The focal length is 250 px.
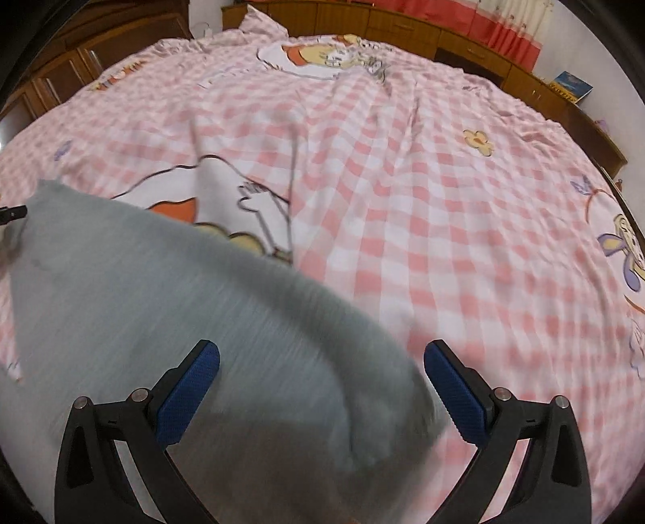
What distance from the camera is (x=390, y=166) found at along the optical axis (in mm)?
213

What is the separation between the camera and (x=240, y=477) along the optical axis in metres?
0.094

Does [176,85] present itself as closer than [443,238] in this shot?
No

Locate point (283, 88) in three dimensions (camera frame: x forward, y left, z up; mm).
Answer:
(259, 53, 239)

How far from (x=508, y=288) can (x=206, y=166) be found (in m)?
0.267

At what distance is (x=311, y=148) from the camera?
0.639 feet

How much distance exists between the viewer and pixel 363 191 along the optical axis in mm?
192

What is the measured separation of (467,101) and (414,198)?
12.24 inches

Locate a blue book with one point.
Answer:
(572, 86)

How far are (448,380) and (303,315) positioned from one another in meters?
0.079

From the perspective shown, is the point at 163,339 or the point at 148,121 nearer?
the point at 163,339

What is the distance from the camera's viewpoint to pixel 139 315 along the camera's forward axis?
5.00 inches

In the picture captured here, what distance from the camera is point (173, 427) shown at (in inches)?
2.34

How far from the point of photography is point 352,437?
108mm

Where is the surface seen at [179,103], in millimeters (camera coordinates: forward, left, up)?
(235, 193, 224)

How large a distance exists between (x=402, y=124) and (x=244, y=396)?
0.986 ft

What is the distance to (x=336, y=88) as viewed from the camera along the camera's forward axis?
27.3 centimetres

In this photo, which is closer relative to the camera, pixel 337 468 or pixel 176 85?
pixel 337 468

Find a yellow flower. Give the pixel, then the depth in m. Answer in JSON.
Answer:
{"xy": [477, 141], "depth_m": 0.257}
